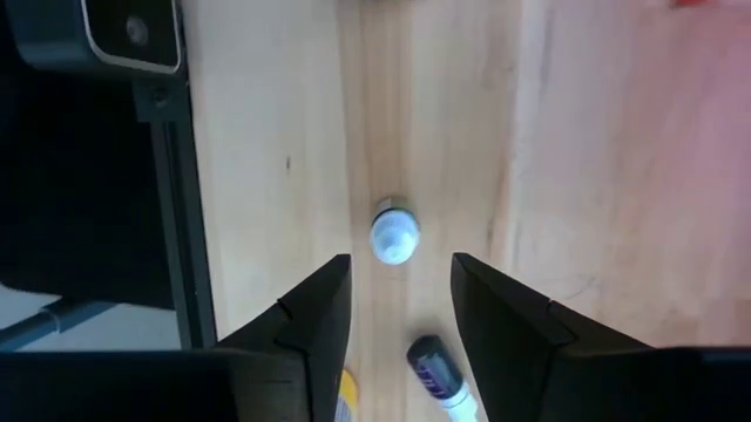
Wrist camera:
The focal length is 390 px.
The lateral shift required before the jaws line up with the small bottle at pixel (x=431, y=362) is 1.5 centimetres right.
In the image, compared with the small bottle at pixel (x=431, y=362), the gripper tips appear higher.
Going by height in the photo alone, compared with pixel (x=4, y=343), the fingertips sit higher.
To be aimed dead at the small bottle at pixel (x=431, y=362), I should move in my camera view down.
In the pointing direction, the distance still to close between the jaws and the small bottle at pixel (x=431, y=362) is 4.0 centimetres.
